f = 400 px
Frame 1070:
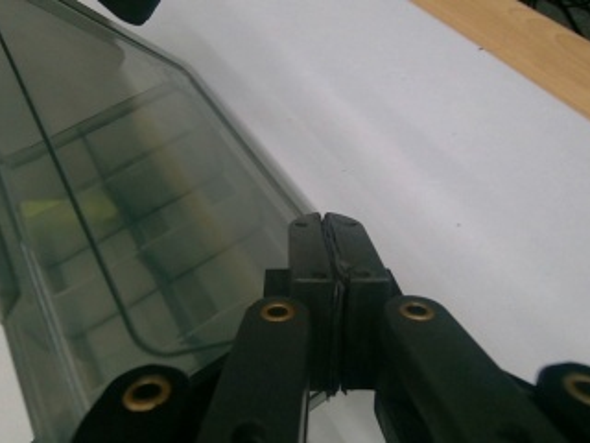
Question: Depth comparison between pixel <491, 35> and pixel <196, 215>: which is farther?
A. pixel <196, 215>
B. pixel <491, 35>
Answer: B. pixel <491, 35>

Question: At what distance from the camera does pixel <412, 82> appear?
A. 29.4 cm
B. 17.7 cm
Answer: A. 29.4 cm

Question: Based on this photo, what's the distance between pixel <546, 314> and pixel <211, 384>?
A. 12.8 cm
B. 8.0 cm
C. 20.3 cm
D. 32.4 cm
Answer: C. 20.3 cm

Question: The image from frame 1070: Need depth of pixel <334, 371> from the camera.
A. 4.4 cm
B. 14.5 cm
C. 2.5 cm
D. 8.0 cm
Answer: D. 8.0 cm

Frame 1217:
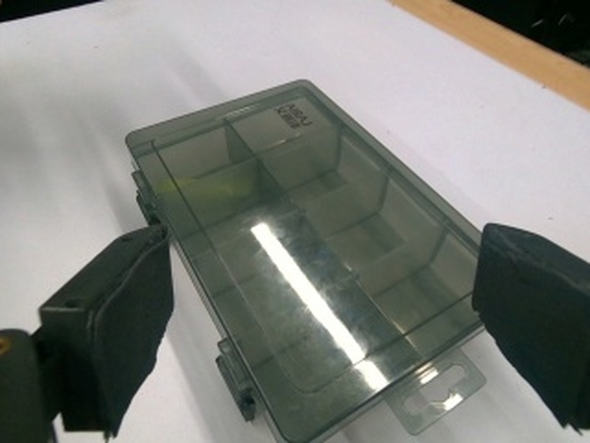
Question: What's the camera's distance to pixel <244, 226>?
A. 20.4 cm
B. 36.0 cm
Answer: A. 20.4 cm

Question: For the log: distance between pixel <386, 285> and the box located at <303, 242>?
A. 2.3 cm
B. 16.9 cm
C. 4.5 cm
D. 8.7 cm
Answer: C. 4.5 cm

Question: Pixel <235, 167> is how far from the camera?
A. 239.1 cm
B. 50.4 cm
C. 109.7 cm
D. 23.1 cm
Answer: D. 23.1 cm

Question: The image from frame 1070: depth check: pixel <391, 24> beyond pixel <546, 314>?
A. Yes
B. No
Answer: A. Yes

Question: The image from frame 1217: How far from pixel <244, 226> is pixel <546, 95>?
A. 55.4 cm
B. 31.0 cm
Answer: B. 31.0 cm

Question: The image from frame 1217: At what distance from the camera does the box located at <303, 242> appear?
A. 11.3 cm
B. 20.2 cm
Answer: B. 20.2 cm

